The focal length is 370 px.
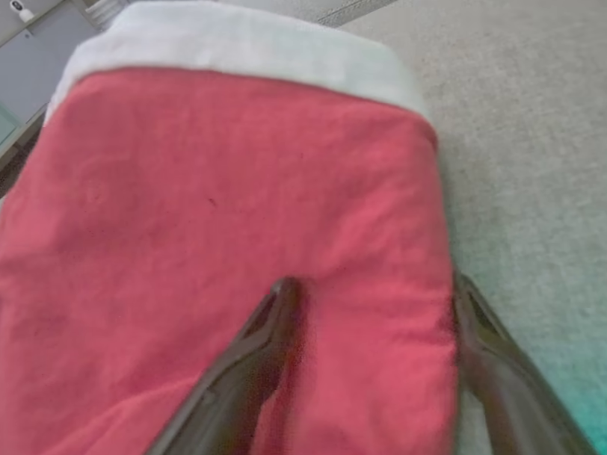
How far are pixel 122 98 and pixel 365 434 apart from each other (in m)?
0.105

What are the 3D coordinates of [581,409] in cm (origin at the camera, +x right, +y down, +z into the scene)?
(5.5, 3.6, 6.2)

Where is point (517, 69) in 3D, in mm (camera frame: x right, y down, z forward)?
(80, -60, 132)

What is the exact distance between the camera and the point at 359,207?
0.096m

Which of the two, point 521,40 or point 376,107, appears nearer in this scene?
point 376,107

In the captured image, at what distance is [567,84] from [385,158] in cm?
7.6

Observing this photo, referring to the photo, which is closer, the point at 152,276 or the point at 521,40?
the point at 152,276

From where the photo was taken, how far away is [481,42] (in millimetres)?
156

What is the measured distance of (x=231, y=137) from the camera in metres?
0.106

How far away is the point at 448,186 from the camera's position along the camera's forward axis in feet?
0.370

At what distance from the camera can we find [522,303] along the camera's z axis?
0.079 m

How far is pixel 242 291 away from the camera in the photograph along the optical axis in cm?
10.5

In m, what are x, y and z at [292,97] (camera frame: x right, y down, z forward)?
(-0.002, -0.034, 0.103)

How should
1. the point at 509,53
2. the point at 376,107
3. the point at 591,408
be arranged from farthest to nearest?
the point at 509,53 → the point at 376,107 → the point at 591,408

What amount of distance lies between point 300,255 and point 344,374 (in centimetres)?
3.3

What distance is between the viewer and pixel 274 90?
0.104 m

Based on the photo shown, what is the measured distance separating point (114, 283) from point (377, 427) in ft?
0.268

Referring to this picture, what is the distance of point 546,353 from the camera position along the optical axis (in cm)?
7.1

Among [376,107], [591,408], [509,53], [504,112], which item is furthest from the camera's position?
[509,53]

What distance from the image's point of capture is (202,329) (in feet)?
0.345

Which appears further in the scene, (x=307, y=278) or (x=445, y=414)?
(x=307, y=278)

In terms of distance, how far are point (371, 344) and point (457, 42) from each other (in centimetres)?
14.9

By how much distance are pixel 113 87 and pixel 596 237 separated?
130 mm
